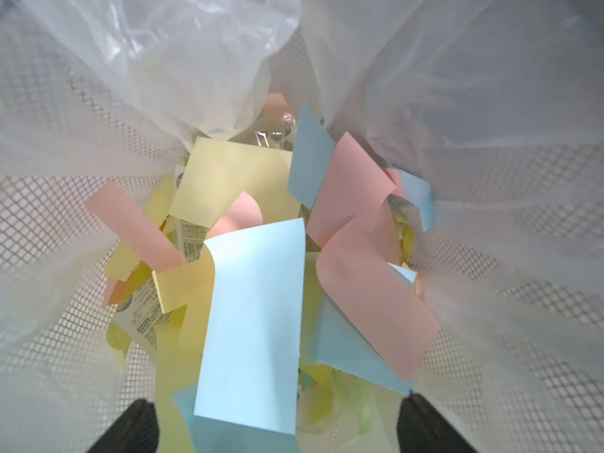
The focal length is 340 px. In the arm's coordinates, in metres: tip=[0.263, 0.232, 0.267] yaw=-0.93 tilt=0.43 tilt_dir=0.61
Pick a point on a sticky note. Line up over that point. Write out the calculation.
Sticky note: at (250, 363)
Going straight down, the gripper lands at: (274, 357)
Gap right in the image ≈ -0.010 m
Gap up in the image ≈ -0.005 m
Image right, in the arm's axes = (cos(yaw), sin(yaw)) = (cos(-0.93), sin(-0.93)) = (0.598, -0.802)
Image up, in the arm's axes = (-sin(yaw), cos(yaw)) = (0.802, 0.598)
Move = gap right · image right + gap up · image up = -0.010 · (0.598, -0.802) + (-0.005) · (0.802, 0.598) = (-0.010, 0.005) m
Goal = tip + move = (0.263, 0.232) + (-0.010, 0.005) = (0.253, 0.237) m
Distance to move = √((-0.010)² + 0.005²) = 0.011 m
Lined up to begin with (within 0.02 m)? 0.011 < 0.02, so yes
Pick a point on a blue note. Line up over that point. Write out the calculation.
Blue note: at (314, 142)
Going straight down, the gripper lands at: (274, 357)
Gap right in the image ≈ 0.023 m
Gap up in the image ≈ 0.090 m
Image right, in the arm's axes = (cos(yaw), sin(yaw)) = (cos(-0.93), sin(-0.93)) = (0.598, -0.802)
Image up, in the arm's axes = (-sin(yaw), cos(yaw)) = (0.802, 0.598)
Move = gap right · image right + gap up · image up = 0.023 · (0.598, -0.802) + 0.090 · (0.802, 0.598) = (0.086, 0.035) m
Goal = tip + move = (0.263, 0.232) + (0.086, 0.035) = (0.349, 0.267) m
Distance to move = √(0.086² + 0.035²) = 0.093 m
Lined up to begin with (within 0.02 m)? 0.093 ≥ 0.02, so no
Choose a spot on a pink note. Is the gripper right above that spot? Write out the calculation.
Pink note: at (364, 287)
Going straight down, the gripper lands at: (274, 357)
Gap right in the image ≈ 0.052 m
Gap up in the image ≈ 0.014 m
Image right, in the arm's axes = (cos(yaw), sin(yaw)) = (cos(-0.93), sin(-0.93)) = (0.598, -0.802)
Image up, in the arm's axes = (-sin(yaw), cos(yaw)) = (0.802, 0.598)
Move = gap right · image right + gap up · image up = 0.052 · (0.598, -0.802) + 0.014 · (0.802, 0.598) = (0.042, -0.033) m
Goal = tip + move = (0.263, 0.232) + (0.042, -0.033) = (0.305, 0.199) m
Distance to move = √(0.042² + (-0.033)²) = 0.053 m
Lined up (within 0.02 m)? 0.053 ≥ 0.02, so no
